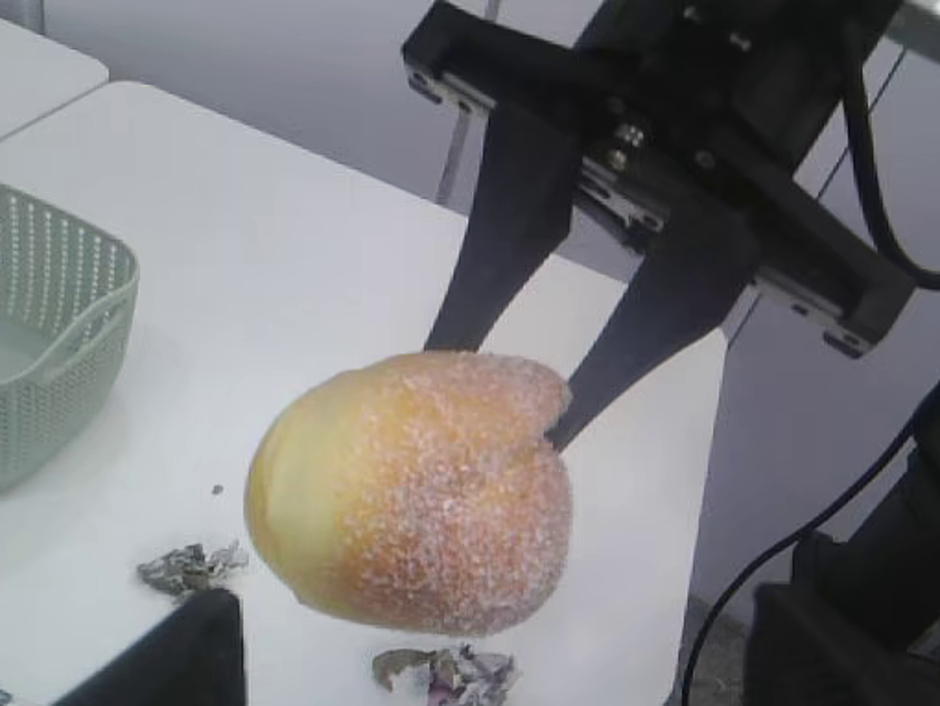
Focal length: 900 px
Question: how far do the fingers have to go forward to get to the bun
In mm, please. A rough figure will do.
Answer: about 32 mm

Question: Is the gripper currently to the right of the bun, so that it must move left?
Answer: yes

Question: how far up or down should you move the gripper, in its own frame, to line up on the bun (mm)? A rough figure will do.
Answer: up 5 mm

